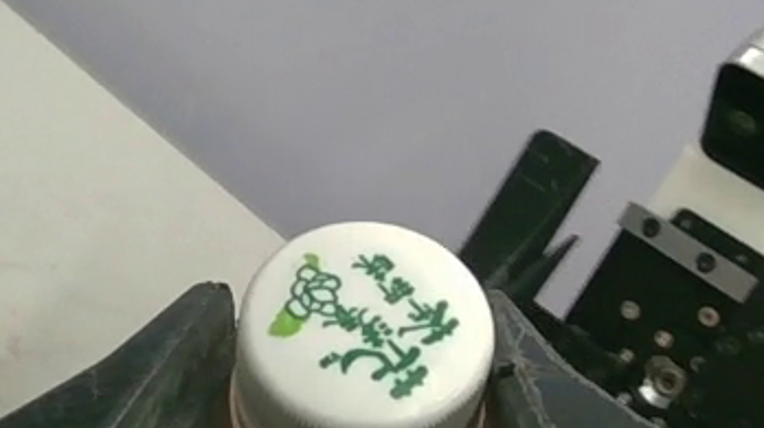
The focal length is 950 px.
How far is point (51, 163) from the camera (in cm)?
64.1
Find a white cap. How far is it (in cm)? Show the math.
Location: (367, 323)
Opposite edges: (237, 337), (481, 392)
Size in the image = sqrt((481 - 237)**2 + (392 - 337)**2) = 250 px
Physical size ~ 2.9 cm
Distance = focal length * physical size / size in the image = 950 * 2.9 / 250 = 11.0 cm
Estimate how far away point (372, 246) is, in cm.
11.7
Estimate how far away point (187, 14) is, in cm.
73.9
